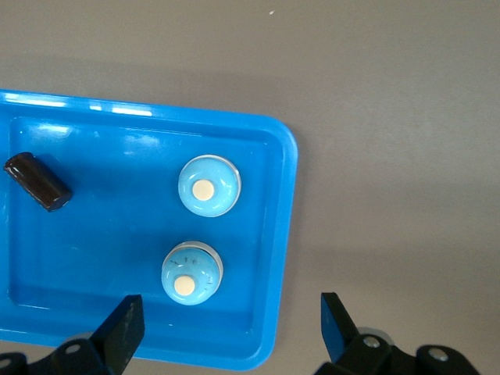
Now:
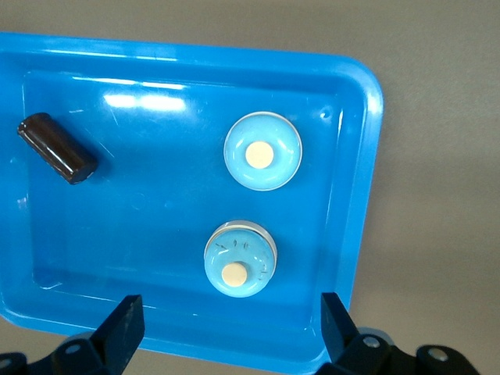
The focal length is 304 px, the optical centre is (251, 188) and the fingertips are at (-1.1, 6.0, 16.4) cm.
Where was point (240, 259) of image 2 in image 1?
[189, 273]
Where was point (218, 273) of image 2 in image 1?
[171, 285]
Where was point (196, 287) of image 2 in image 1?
[154, 298]
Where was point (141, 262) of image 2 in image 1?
[109, 277]
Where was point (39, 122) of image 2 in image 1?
[23, 160]
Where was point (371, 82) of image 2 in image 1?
[288, 136]
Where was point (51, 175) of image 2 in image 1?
[31, 204]
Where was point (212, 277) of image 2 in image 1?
[167, 288]
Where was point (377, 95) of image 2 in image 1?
[293, 146]
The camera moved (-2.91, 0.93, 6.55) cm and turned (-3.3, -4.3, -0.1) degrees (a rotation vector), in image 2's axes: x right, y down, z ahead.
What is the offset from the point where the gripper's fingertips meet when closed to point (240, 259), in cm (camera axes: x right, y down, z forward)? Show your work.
Match in image 1: (189, 273)
Lens distortion: small
Corrected for the turn = (189, 273) rotated by (3.3, 4.3, 0.1) degrees = (213, 253)
Disparity in x = 213 − 240 = -27 px
Pixels from centre = 213 − 251 = -38 px
Depth = (focal length × move right − pixels from centre × move ahead) / disparity = (304 × (-2.91) − (-38) × 6.55) / (-27) = (-884.64 − (-248.9)) / (-27) = -635.74 / (-27) = 23.5 cm
Right of the camera = (x − centre x) × depth / focal length = (240 − 251) × 23.5 / 304 = -0.9 cm
Down from the camera = (y − centre y) × depth / focal length = (259 − 188) × 23.5 / 304 = 5.5 cm
From the fingertips = (right, down, depth) − fingertips = (-0.9, 5.5, 23.5) − (-1.1, 6.0, 16.4) = (0.2, -0.5, 7.1) cm
Between the fingers? no
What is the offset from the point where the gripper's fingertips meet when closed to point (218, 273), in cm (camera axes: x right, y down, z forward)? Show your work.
Match in image 1: (171, 285)
Lens distortion: small
Corrected for the turn = (171, 285) rotated by (3.3, 4.3, 0.1) degrees = (196, 264)
Disparity in x = 196 − 218 = -22 px
Pixels from centre = 196 − 251 = -55 px
Depth = (focal length × move right − pixels from centre × move ahead) / disparity = (304 × (-2.91) − (-55) × 6.55) / (-22) = (-884.64 − (-360.25)) / (-22) = -524.39 / (-22) = 23.8 cm
Right of the camera = (x − centre x) × depth / focal length = (218 − 251) × 23.8 / 304 = -2.6 cm
Down from the camera = (y − centre y) × depth / focal length = (273 − 188) × 23.8 / 304 = 6.7 cm
From the fingertips = (right, down, depth) − fingertips = (-2.6, 6.7, 23.8) − (-1.1, 6.0, 16.4) = (-1.5, 0.7, 7.4) cm
Between the fingers? no
